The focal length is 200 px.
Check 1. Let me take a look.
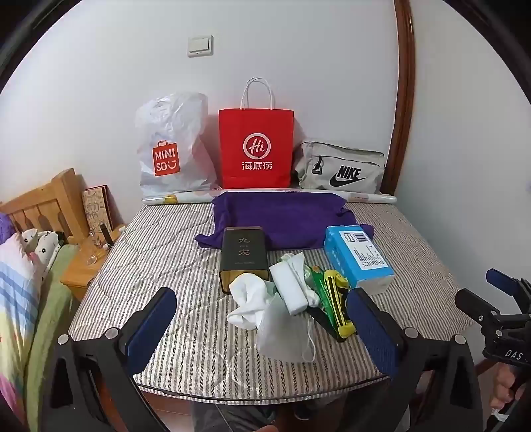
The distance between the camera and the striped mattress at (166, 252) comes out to 42 centimeters.
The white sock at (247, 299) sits 28 centimeters from the camera.
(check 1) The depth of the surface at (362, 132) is 69 centimeters.
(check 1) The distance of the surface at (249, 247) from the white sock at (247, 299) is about 10 centimeters.
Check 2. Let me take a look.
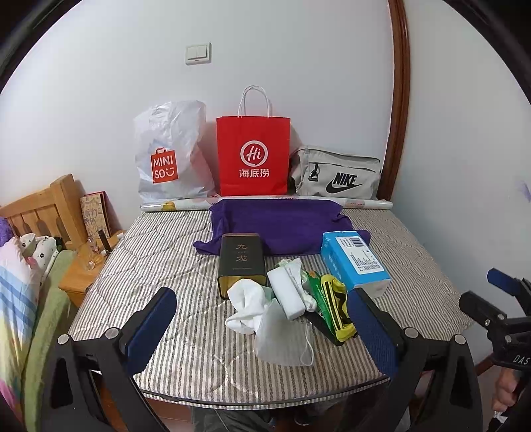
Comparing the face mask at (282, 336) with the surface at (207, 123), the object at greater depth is the surface at (207, 123).
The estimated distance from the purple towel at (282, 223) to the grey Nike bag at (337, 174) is 27 centimeters.
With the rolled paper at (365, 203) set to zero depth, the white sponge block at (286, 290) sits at -36 centimeters.
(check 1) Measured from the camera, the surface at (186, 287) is 35 centimeters away.
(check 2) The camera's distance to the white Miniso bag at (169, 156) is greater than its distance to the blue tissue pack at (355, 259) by 16 centimeters.
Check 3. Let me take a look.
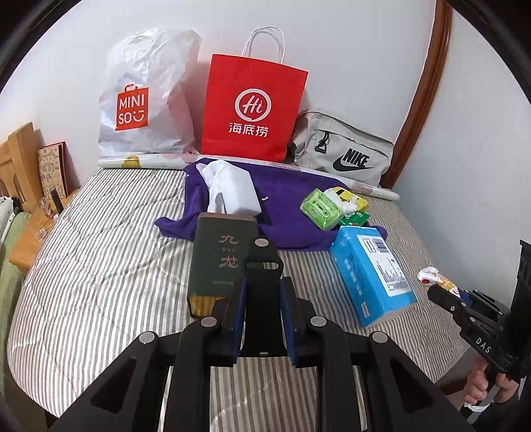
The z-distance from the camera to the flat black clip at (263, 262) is 14 centimeters.
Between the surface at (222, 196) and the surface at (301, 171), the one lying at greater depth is the surface at (301, 171).
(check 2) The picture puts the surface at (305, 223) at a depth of 56 centimeters.
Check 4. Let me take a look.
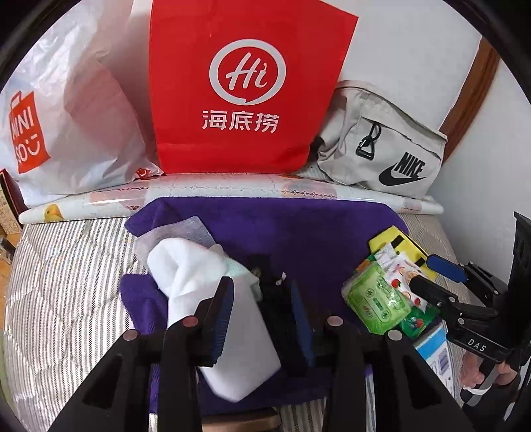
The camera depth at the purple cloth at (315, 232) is 26 centimeters.
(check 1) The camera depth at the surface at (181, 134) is 50 centimeters.
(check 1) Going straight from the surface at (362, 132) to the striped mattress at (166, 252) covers 82 centimeters.
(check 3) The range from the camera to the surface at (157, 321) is 20 centimeters.
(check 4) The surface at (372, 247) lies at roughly 25 centimeters from the camera.
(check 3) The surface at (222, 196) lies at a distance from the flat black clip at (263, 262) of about 19 centimeters.
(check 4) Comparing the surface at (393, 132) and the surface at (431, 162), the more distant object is the surface at (431, 162).
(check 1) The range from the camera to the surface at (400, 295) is 34 centimeters.
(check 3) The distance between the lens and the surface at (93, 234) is 25 centimeters.
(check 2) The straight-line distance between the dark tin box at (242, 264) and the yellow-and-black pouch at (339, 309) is 17 centimeters.
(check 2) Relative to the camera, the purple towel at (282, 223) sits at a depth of 56 centimeters.
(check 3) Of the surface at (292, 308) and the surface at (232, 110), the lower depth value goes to the surface at (292, 308).
